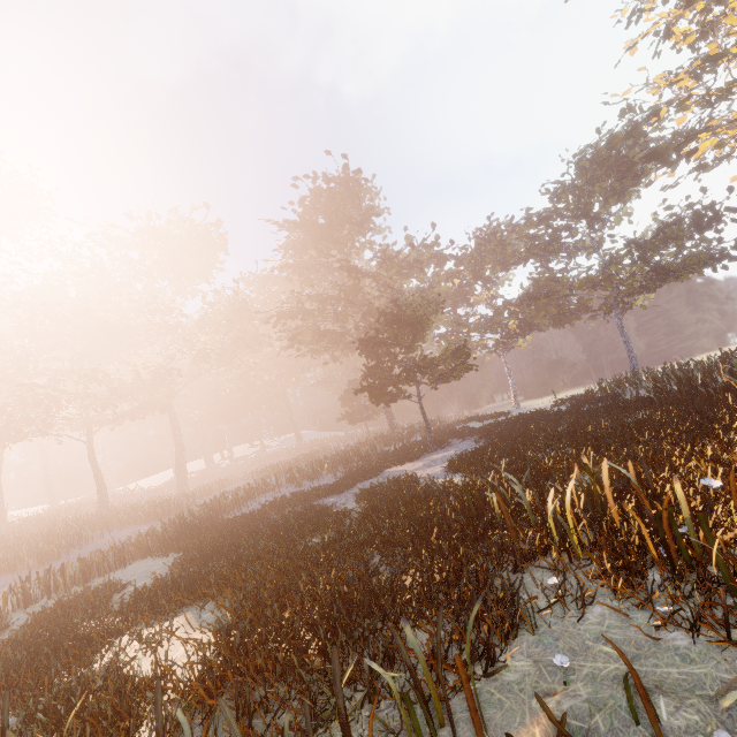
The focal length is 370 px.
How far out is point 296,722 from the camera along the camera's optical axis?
3.51 m

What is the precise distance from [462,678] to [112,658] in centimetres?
676

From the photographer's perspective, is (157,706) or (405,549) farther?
(405,549)

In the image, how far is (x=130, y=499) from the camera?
1928 inches

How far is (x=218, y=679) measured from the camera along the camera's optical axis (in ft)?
17.1

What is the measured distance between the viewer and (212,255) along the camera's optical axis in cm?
5162

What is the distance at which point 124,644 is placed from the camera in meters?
7.42

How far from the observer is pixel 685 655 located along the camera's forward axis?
333 cm

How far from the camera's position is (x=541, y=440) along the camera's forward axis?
13.1m

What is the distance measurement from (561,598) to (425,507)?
510 centimetres

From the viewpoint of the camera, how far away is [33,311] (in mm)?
36281

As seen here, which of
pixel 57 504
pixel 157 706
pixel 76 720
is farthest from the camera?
pixel 57 504

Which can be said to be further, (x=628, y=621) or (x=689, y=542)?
(x=689, y=542)

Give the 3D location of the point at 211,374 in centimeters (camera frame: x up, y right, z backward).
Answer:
(-96, -2393, -5609)

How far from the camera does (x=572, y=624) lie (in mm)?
4172

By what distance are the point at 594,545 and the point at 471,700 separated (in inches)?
145

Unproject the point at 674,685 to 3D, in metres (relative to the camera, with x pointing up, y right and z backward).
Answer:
(-2.65, 2.56, -3.08)

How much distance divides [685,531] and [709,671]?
83.8 inches

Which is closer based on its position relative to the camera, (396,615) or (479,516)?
(396,615)

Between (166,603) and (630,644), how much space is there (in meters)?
8.59

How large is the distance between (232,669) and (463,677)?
13.6ft

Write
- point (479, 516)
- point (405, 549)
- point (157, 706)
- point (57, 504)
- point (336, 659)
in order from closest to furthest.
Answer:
1. point (336, 659)
2. point (157, 706)
3. point (405, 549)
4. point (479, 516)
5. point (57, 504)

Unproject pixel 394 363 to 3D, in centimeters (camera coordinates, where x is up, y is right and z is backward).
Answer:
(33, 164, -2333)
